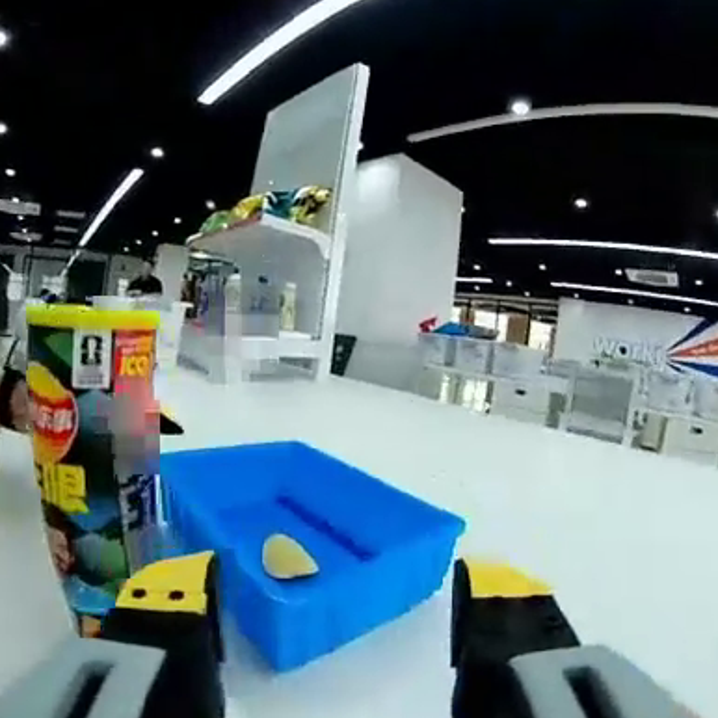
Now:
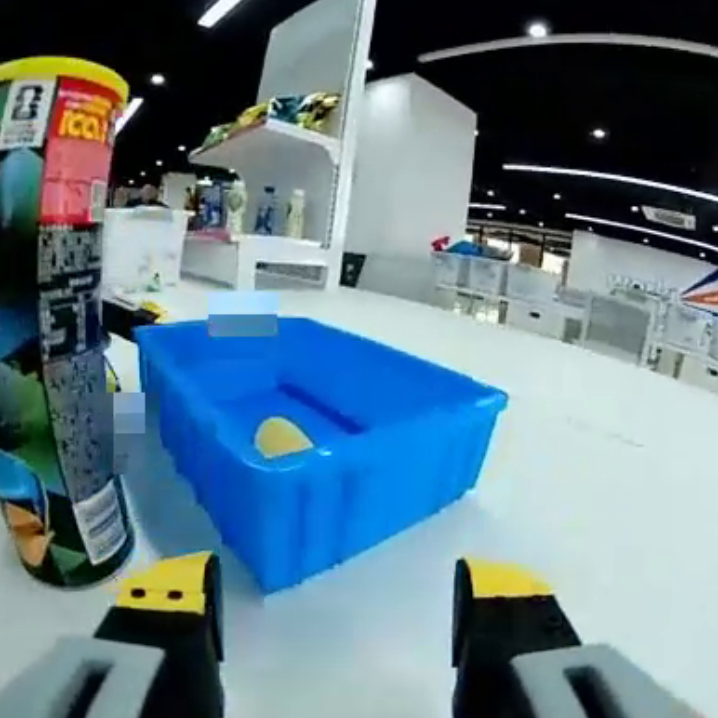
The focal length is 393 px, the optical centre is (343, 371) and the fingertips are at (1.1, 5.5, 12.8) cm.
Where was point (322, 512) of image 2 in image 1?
[321, 621]
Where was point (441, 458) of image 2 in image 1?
[407, 575]
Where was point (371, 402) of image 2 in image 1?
[355, 519]
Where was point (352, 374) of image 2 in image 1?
[339, 495]
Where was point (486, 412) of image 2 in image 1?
[449, 535]
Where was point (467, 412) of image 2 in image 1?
[435, 535]
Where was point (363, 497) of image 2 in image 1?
[353, 608]
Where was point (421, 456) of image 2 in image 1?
[389, 577]
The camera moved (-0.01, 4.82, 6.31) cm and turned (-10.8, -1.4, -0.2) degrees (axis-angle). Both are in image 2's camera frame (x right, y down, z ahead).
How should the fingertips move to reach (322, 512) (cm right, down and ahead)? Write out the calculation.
In image 1: (321, 621)
Lens distortion: too large to triangulate
Estimated depth ≈ 14.6 cm
Right of the camera ≈ -0.8 cm
Down from the camera ≈ 5.5 cm
Offset = (right, down, depth) − fingertips = (-0.8, 5.5, 14.6) − (1.1, 5.5, 12.8) = (-1.9, 0.0, 1.8) cm
If I closed now, would that point be between the fingertips? no
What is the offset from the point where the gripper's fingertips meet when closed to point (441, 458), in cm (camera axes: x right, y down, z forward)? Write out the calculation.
In image 1: (407, 575)
Lens distortion: too large to triangulate
Estimated depth ≈ 19.0 cm
Right of the camera ≈ 4.9 cm
Down from the camera ≈ 4.4 cm
Offset = (right, down, depth) − fingertips = (4.9, 4.4, 19.0) − (1.1, 5.5, 12.8) = (3.8, -1.1, 6.2) cm
If I closed now, would that point be between the fingertips? no
